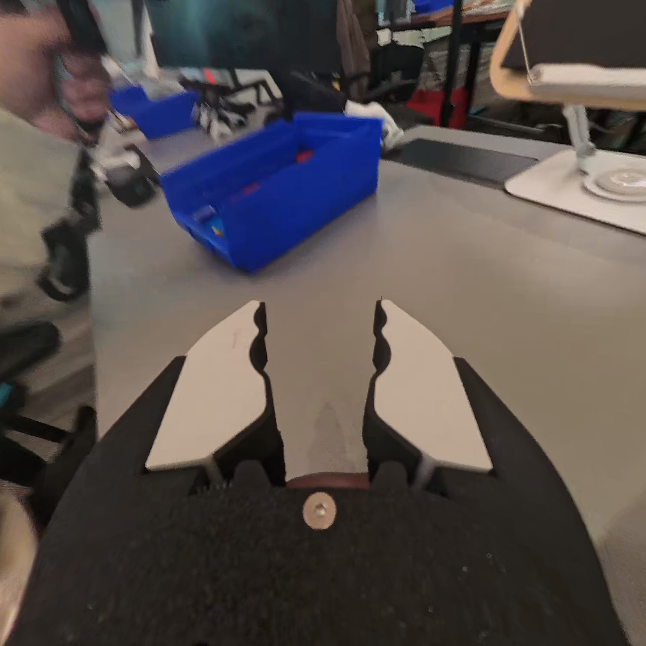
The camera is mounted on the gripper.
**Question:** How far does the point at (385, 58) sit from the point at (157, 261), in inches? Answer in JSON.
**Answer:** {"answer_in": 114.9}

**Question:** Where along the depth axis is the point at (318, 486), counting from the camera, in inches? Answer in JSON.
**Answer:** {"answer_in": 7.6}

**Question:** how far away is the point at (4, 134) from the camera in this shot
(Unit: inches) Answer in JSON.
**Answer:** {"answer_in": 9.8}

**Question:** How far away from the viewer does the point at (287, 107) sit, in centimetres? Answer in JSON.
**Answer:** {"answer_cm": 98.6}

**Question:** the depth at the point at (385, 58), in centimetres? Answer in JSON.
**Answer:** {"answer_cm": 228.6}

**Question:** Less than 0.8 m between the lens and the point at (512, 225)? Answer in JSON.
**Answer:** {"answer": true}

